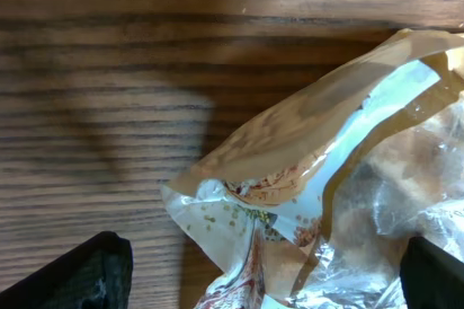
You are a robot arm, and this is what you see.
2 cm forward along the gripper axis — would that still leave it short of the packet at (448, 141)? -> no
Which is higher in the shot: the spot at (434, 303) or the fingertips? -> the fingertips
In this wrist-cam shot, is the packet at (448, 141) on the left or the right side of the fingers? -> right
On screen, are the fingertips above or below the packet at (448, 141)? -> below
